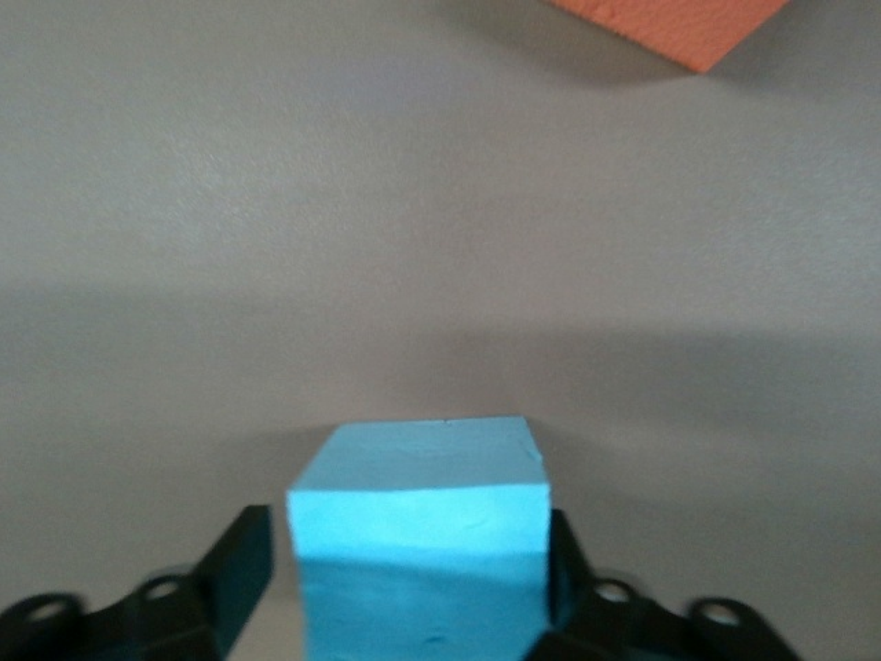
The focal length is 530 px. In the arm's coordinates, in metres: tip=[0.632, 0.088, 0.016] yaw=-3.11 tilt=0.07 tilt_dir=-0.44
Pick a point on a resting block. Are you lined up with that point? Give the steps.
Resting block: pixel (420, 519)
Spot straight below the gripper: (408, 526)
Error right in the image ≈ 0.008 m
Error up in the image ≈ 0.018 m
Image right, in the arm's axes = (cos(yaw), sin(yaw)) = (cos(-3.11), sin(-3.11)) = (-1.000, -0.032)
Image up, in the arm's axes = (-sin(yaw), cos(yaw)) = (0.032, -1.000)
Move = error right * image right + error up * image up = 0.008 * (-1.000, -0.032) + 0.018 * (0.032, -1.000) = (-0.007, -0.018) m
New position = tip + move = (0.632, 0.088) + (-0.007, -0.018) = (0.625, 0.070) m
Distance to move = sqrt((-0.007)^2 + (-0.018)^2) = 0.019 m
Lined up (within 0.02 m)? 0.019 < 0.02, so yes
